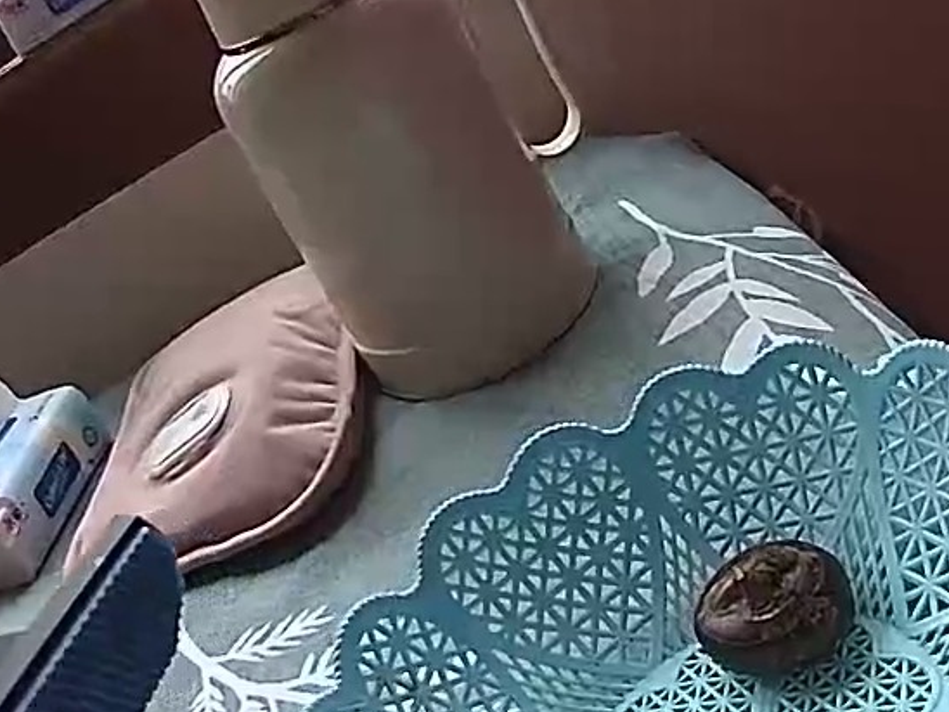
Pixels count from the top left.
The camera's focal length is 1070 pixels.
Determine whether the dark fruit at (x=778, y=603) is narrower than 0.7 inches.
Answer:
No.
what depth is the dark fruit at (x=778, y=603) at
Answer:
10.4 inches.
